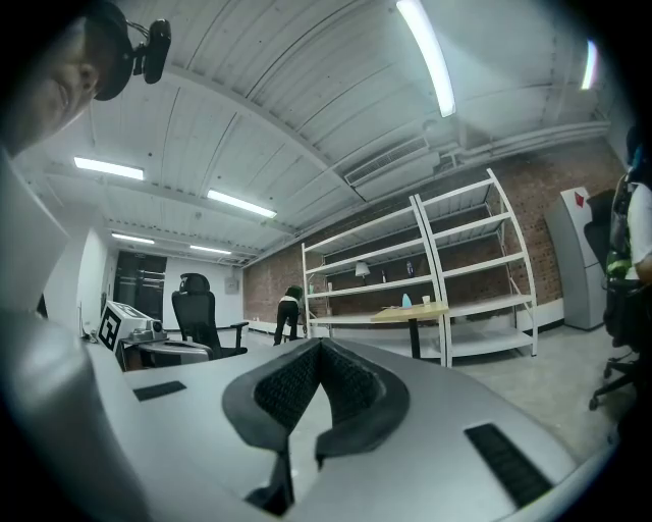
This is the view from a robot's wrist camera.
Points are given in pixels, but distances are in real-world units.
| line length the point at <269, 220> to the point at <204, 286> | 105.3 in. |
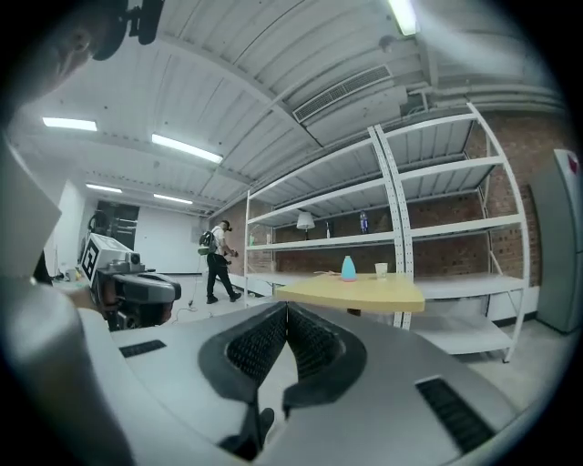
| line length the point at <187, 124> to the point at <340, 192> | 97.1 in. |
